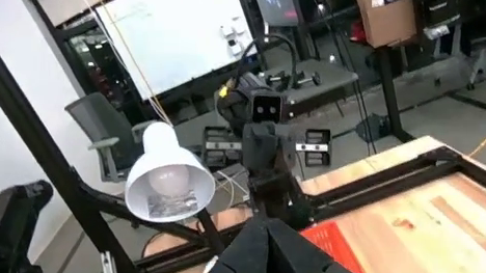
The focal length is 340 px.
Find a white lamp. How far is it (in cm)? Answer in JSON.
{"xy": [169, 188], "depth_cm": 50.7}
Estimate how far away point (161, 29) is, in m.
2.939
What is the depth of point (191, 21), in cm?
291.9
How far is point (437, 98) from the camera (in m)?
2.897
